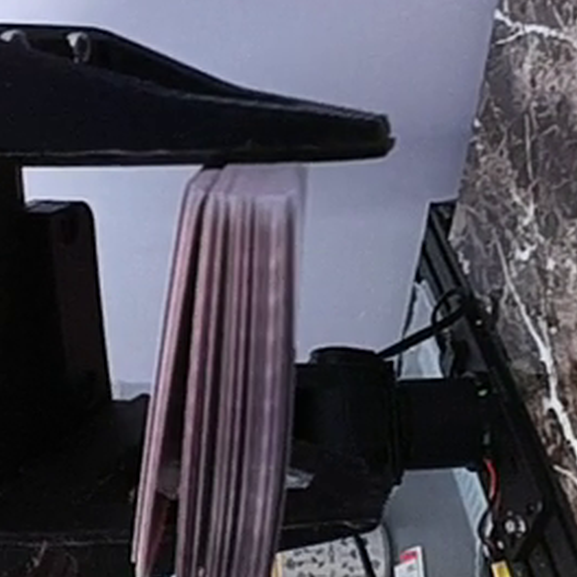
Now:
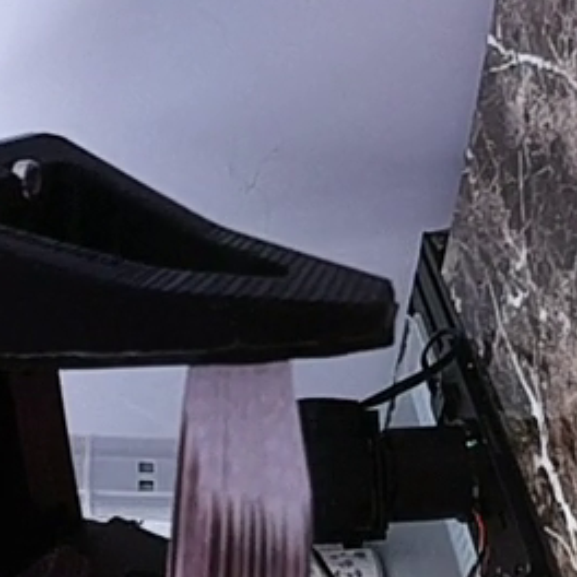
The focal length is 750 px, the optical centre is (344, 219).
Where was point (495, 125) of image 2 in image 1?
[502, 93]
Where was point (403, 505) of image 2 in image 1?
[417, 453]
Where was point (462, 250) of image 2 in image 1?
[469, 214]
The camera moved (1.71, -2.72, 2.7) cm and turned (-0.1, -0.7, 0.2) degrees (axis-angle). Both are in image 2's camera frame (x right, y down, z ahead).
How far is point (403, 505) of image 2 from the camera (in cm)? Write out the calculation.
In image 1: (417, 453)
Lens distortion: too large to triangulate
Depth ≈ 43.5 cm
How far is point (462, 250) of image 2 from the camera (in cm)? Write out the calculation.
In image 1: (469, 214)
Lens distortion: small
Without the rotation = (469, 214) rotated by (0.1, 0.7, -0.2) degrees = (478, 212)
Disparity in y = 212 − 250 = -38 px
Pixels from centre = 212 − 219 = -7 px
Depth = (focal length × move down − pixels from centre × move ahead) / disparity = (750 × (-2.72) − (-7) × 2.7) / (-38) = (-2040 − (-18.9)) / (-38) = -2021.1 / (-38) = 53.2 cm
